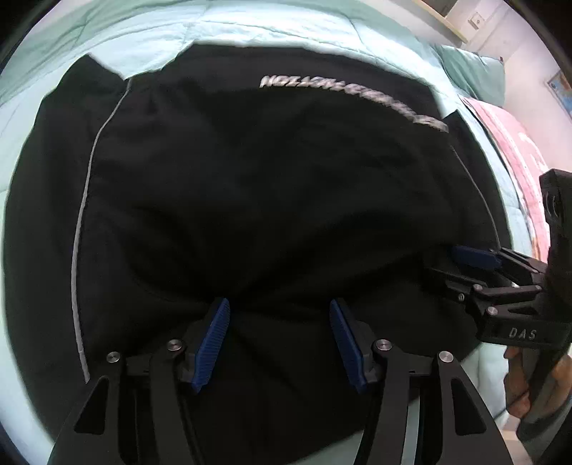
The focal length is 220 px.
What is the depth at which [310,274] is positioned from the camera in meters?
0.128

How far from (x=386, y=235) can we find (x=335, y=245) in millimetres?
37

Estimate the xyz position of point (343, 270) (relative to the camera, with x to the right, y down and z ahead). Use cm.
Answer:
(3.7, 1.5, 12.8)

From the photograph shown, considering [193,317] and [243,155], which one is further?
[243,155]

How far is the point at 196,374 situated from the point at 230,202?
10.0 centimetres

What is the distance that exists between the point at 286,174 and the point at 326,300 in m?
0.085

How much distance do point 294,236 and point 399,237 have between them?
0.236 ft

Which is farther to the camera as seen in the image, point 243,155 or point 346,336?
point 243,155

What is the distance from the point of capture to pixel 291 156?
148 mm

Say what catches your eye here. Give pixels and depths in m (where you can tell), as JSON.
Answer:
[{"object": "teal pillow", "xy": [471, 68]}, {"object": "pink blanket", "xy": [518, 150]}, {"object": "large black garment", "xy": [268, 178], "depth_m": 0.142}, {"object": "pale teal bedspread", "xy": [250, 32]}]

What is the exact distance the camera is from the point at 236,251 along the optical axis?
130mm

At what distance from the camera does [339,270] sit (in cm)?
12.8

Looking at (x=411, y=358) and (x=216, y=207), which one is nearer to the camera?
(x=411, y=358)

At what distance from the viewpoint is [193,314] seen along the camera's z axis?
117 millimetres

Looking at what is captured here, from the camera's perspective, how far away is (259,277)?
0.412ft

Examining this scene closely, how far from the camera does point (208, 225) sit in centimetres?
12.9

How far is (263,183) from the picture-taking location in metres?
0.141

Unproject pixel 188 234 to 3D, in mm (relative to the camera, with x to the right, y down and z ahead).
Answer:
(-57, -7, 128)
